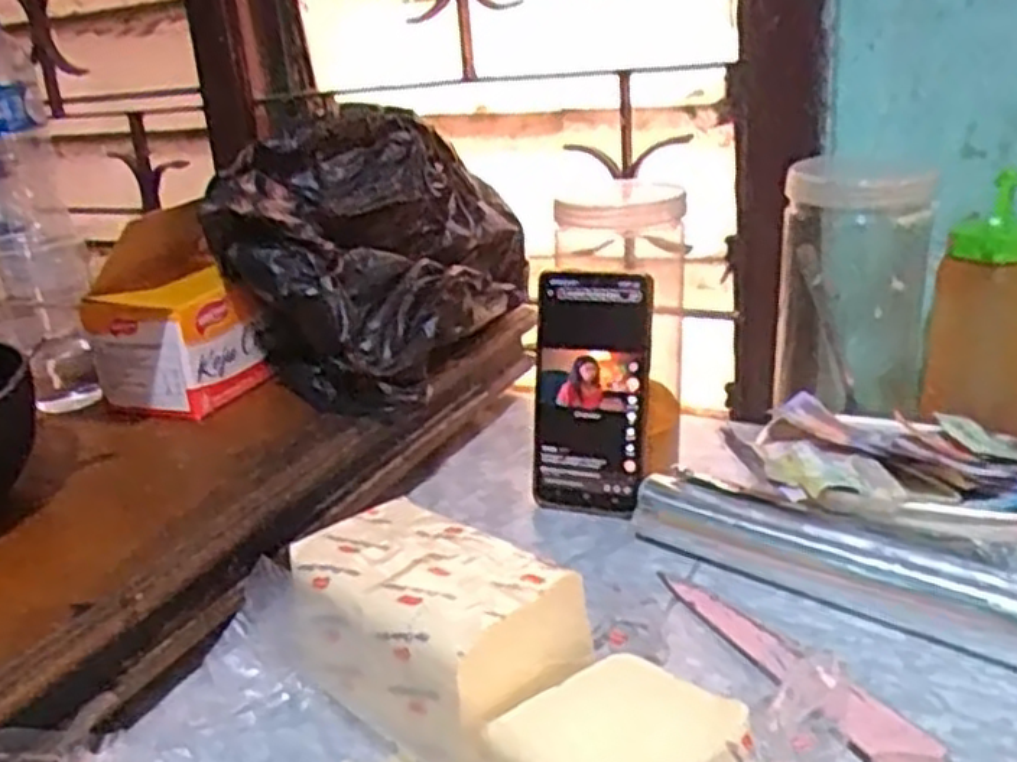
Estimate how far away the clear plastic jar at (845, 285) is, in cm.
66.3
